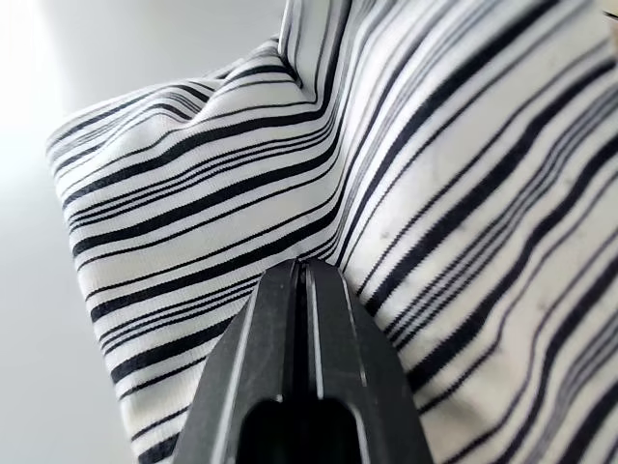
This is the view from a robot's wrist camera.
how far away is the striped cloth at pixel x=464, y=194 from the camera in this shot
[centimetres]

The camera sees the striped cloth at pixel x=464, y=194 at a depth of 7.0 centimetres.

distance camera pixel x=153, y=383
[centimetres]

The distance between the lens and pixel x=153, y=383 is 8.7 centimetres.

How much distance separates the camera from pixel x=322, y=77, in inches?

The depth of pixel x=322, y=77 is 4.4 inches.

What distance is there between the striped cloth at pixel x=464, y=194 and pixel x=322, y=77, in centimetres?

The striped cloth at pixel x=464, y=194 and pixel x=322, y=77 sit about 7.3 centimetres from each other.

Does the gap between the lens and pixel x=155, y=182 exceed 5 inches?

Nope

